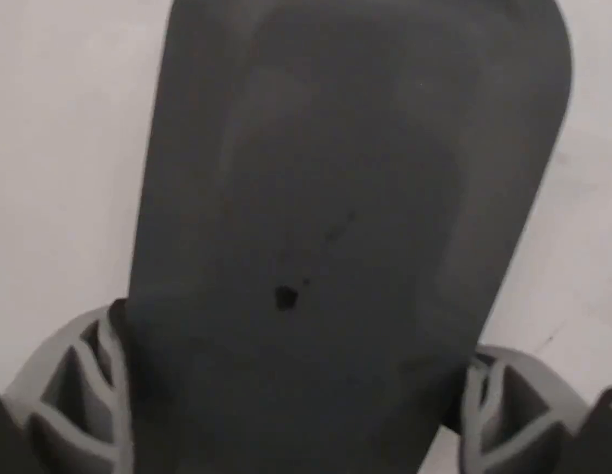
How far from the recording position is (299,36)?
0.244 ft

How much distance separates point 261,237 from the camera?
0.293ft

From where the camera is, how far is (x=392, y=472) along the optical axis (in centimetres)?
10.4

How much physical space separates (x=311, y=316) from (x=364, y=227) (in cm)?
1.9

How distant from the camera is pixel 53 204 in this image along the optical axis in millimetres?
116

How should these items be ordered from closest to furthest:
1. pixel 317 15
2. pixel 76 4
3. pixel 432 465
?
pixel 317 15, pixel 76 4, pixel 432 465

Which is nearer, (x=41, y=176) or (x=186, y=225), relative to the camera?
(x=186, y=225)

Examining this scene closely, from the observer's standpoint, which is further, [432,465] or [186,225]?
[432,465]

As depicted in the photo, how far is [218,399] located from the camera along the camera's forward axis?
0.101 meters

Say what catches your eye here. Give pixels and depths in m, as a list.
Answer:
- eraser (330, 219): 0.088 m

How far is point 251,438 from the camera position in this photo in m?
0.103

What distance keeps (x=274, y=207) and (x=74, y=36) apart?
0.055 metres

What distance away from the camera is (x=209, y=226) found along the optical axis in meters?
0.090

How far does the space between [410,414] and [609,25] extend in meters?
0.077

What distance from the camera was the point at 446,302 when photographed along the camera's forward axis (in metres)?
0.093

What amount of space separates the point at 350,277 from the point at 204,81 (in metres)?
0.041

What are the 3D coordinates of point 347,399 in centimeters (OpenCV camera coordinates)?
(0.8, 3.0, 9.9)

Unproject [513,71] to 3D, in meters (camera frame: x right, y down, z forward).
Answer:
(0.031, -0.024, 0.076)
